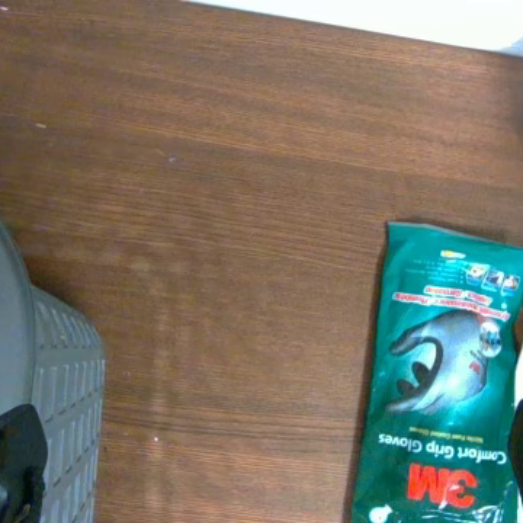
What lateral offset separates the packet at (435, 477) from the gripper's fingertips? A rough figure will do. My estimate is 13 cm to the right.
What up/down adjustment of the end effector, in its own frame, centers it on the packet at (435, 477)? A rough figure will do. It's 27 cm down in the gripper's frame.
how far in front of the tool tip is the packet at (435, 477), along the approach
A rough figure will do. Looks like 21 cm.
